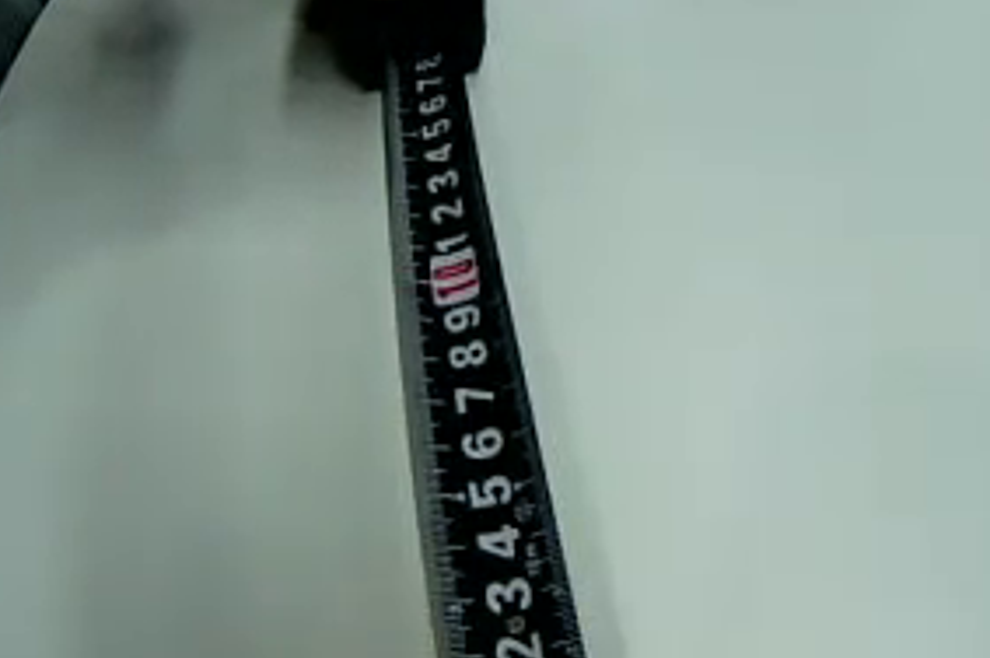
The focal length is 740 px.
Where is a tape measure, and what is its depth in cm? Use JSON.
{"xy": [501, 593], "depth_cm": 12.7}
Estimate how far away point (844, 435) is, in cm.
15.2
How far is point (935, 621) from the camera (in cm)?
13.2
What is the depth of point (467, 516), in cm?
13.5
